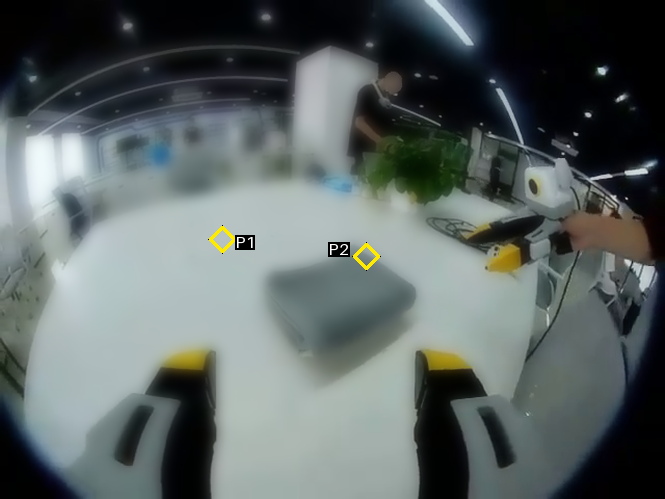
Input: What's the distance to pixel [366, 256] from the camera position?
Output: about 0.364 m
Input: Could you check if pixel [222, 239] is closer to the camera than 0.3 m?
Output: no
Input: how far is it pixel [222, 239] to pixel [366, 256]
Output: about 0.359 m
